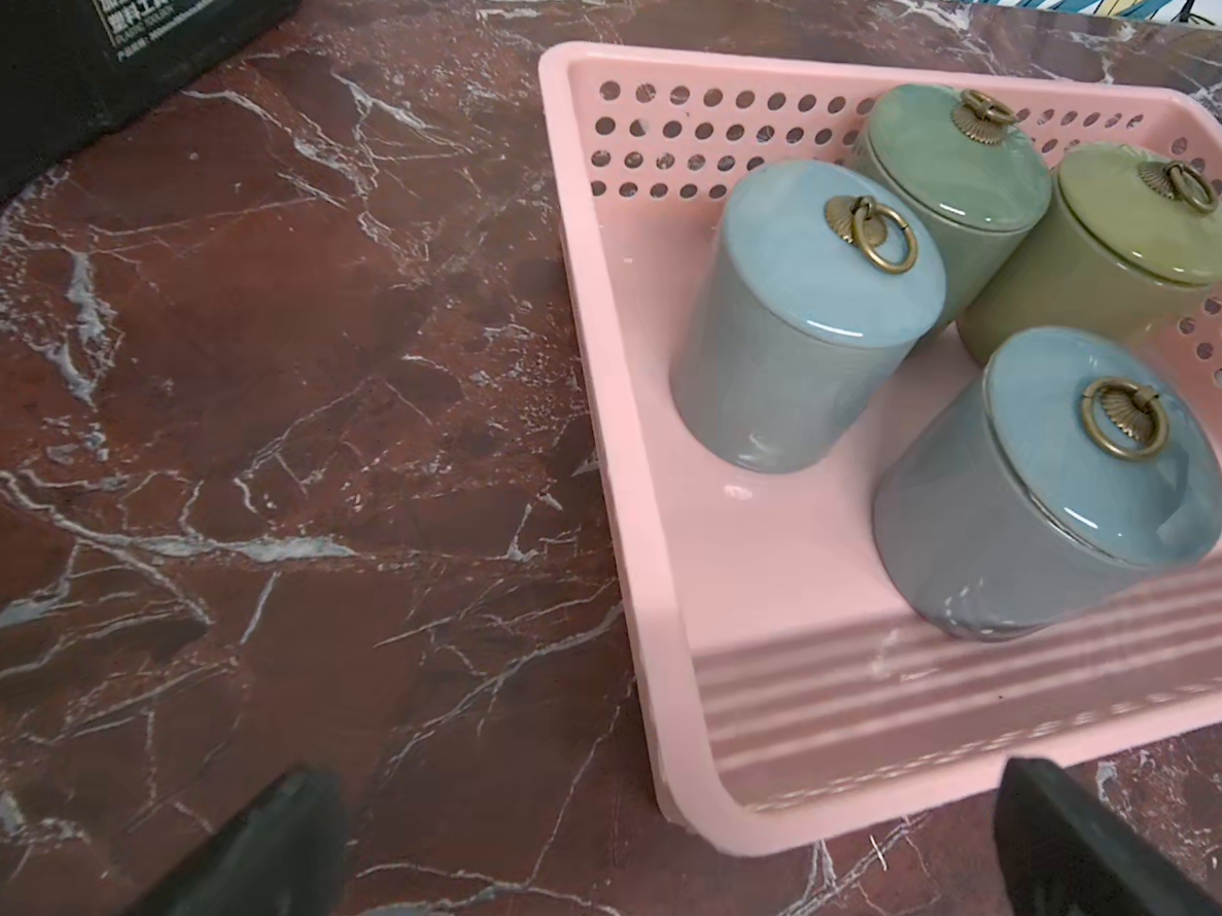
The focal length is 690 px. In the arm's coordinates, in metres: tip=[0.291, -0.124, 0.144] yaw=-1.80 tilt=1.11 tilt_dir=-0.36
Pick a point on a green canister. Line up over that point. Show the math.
Green canister: at (947, 149)
Going straight down, the gripper lands at: (555, 862)
Gap right in the picture ≈ 0.119 m
Gap up in the picture ≈ 0.214 m
Picture right, in the arm's axes = (cos(yaw), sin(yaw)) = (cos(-1.80), sin(-1.80)) = (-0.227, -0.974)
Picture up, in the arm's axes = (-sin(yaw), cos(yaw)) = (0.974, -0.227)
Move = gap right × picture right + gap up × picture up = 0.119 × (-0.227, -0.974) + 0.214 × (0.974, -0.227) = (0.181, -0.164) m
Goal = tip + move = (0.291, -0.124) + (0.181, -0.164) = (0.472, -0.288) m
Distance to move = √(0.181² + (-0.164)²) = 0.244 m
Already lined up (within 0.02 m)? 0.244 ≥ 0.02, so no
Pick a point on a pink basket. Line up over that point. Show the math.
Pink basket: at (830, 719)
Going straight down, the gripper lands at: (555, 862)
Gap right in the picture ≈ 0.089 m
Gap up in the picture ≈ 0.039 m
Picture right, in the arm's axes = (cos(yaw), sin(yaw)) = (cos(-1.80), sin(-1.80)) = (-0.227, -0.974)
Picture up, in the arm's axes = (-sin(yaw), cos(yaw)) = (0.974, -0.227)
Move = gap right × picture right + gap up × picture up = 0.089 × (-0.227, -0.974) + 0.039 × (0.974, -0.227) = (0.018, -0.096) m
Goal = tip + move = (0.291, -0.124) + (0.018, -0.096) = (0.309, -0.220) m
Distance to move = √(0.018² + (-0.096)²) = 0.098 m
Already lined up (within 0.02 m)? 0.098 ≥ 0.02, so no
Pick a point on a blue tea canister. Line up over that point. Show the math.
Blue tea canister: at (824, 290)
Going straight down, the gripper lands at: (555, 862)
Gap right in the picture ≈ 0.059 m
Gap up in the picture ≈ 0.136 m
Picture right, in the arm's axes = (cos(yaw), sin(yaw)) = (cos(-1.80), sin(-1.80)) = (-0.227, -0.974)
Picture up, in the arm's axes = (-sin(yaw), cos(yaw)) = (0.974, -0.227)
Move = gap right × picture right + gap up × picture up = 0.059 × (-0.227, -0.974) + 0.136 × (0.974, -0.227) = (0.119, -0.088) m
Goal = tip + move = (0.291, -0.124) + (0.119, -0.088) = (0.410, -0.212) m
Distance to move = √(0.119² + (-0.088)²) = 0.148 m
Already lined up (within 0.02 m)? 0.148 ≥ 0.02, so no
